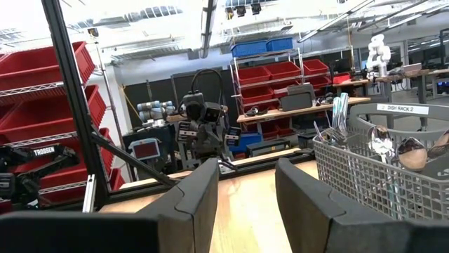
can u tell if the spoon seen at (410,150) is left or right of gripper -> right
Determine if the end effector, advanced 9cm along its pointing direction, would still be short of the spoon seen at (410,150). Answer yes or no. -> yes
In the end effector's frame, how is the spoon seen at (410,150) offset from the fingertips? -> right 23.8cm, down 7.9cm, forward 17.8cm
